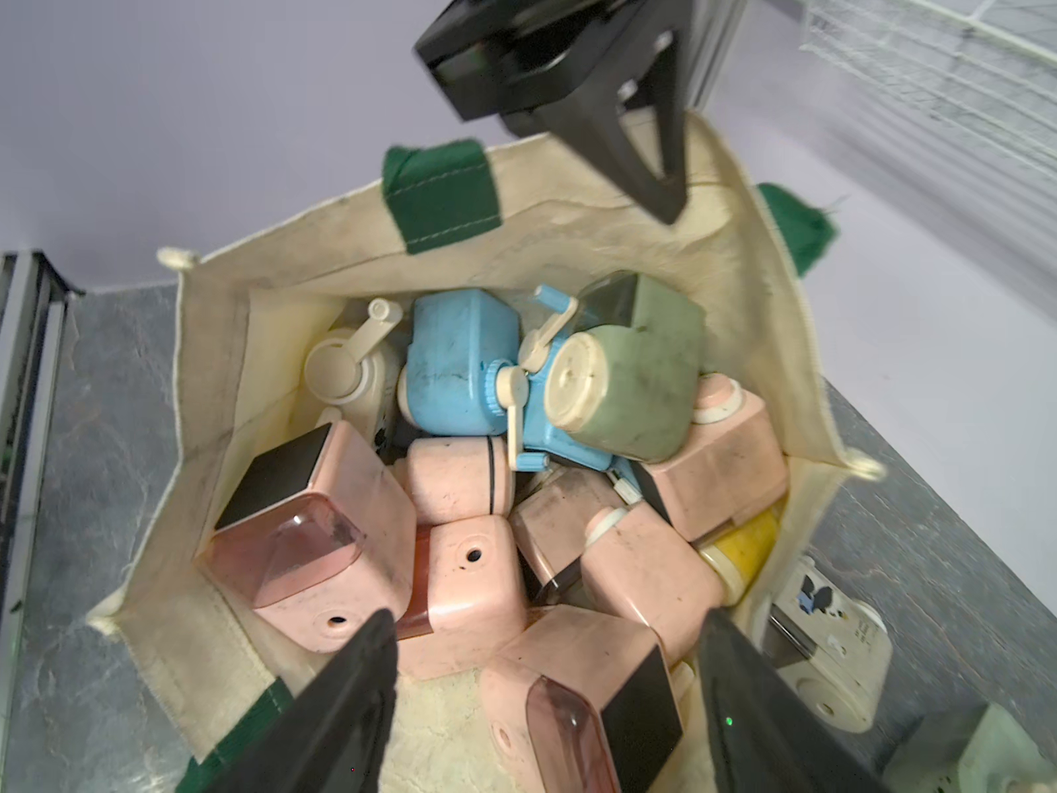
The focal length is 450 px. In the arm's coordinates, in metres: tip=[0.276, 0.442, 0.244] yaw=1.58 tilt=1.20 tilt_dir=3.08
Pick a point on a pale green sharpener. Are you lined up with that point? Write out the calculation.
Pale green sharpener: at (621, 389)
Going straight down, the gripper lands at: (474, 747)
Gap right in the picture ~ 0.049 m
Gap up in the picture ~ 0.123 m
Picture right, in the arm's axes = (cos(yaw), sin(yaw)) = (cos(1.58), sin(1.58)) = (-0.009, 1.000)
Picture up, in the arm's axes = (-sin(yaw), cos(yaw)) = (-1.000, -0.009)
Move = gap right * picture right + gap up * picture up = 0.049 * (-0.009, 1.000) + 0.123 * (-1.000, -0.009) = (-0.123, 0.048) m
New position = tip + move = (0.276, 0.442) + (-0.123, 0.048) = (0.153, 0.490) m
Length of the move = sqrt((-0.123)**2 + 0.048**2) = 0.132 m
Lined up (within 0.02 m)? 0.132 >= 0.02, so no
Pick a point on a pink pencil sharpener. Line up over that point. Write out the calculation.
Pink pencil sharpener: at (467, 612)
Going straight down, the gripper lands at: (474, 747)
Gap right in the picture ~ -0.014 m
Gap up in the picture ~ 0.045 m
Picture right, in the arm's axes = (cos(yaw), sin(yaw)) = (cos(1.58), sin(1.58)) = (-0.009, 1.000)
Picture up, in the arm's axes = (-sin(yaw), cos(yaw)) = (-1.000, -0.009)
Move = gap right * picture right + gap up * picture up = -0.014 * (-0.009, 1.000) + 0.045 * (-1.000, -0.009) = (-0.045, -0.014) m
New position = tip + move = (0.276, 0.442) + (-0.045, -0.014) = (0.231, 0.428) m
Length of the move = sqrt((-0.045)**2 + (-0.014)**2) = 0.047 m
Lined up already (within 0.02 m)? 0.047 >= 0.02, so no
